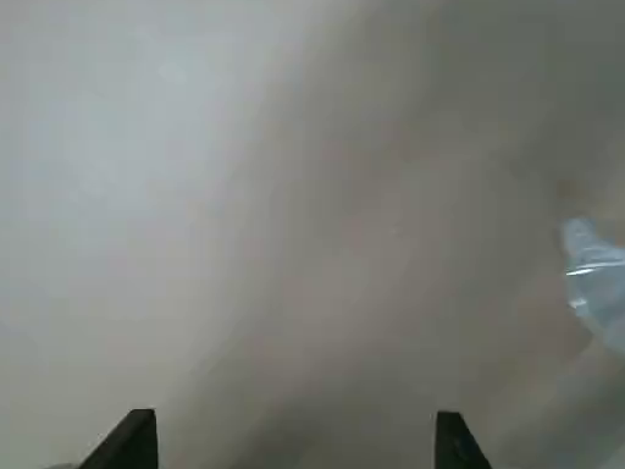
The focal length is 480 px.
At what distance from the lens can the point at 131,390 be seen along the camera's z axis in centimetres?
41.9

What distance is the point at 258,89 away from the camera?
32.8 cm

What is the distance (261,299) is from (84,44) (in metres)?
0.217

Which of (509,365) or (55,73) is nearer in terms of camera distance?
(55,73)

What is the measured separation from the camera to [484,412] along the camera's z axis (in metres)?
0.420

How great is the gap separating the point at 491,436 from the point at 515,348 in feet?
0.327

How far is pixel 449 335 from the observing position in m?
0.393

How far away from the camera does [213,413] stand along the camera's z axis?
16.79 inches

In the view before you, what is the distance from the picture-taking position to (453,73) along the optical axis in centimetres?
32.2

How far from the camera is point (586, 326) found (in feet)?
1.271

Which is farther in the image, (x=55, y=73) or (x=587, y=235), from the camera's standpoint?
(x=587, y=235)

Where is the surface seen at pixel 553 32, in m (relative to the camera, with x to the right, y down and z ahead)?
(0.157, -0.132, 0.311)

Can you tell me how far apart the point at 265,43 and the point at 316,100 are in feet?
0.161

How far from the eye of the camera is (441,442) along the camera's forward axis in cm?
12.5

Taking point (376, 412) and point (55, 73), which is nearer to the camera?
point (55, 73)

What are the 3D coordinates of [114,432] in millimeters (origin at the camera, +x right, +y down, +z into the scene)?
(-52, 52, 121)

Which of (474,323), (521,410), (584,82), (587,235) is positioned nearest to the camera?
(584,82)

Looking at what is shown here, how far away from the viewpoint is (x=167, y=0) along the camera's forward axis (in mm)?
310

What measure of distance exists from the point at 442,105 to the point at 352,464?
0.337 metres

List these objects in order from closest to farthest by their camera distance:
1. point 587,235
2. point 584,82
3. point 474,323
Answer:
point 584,82 < point 587,235 < point 474,323

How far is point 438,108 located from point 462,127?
2.2cm

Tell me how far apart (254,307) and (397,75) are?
8.13 inches

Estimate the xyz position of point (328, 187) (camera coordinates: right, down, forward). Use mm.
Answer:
(12, -34, 350)
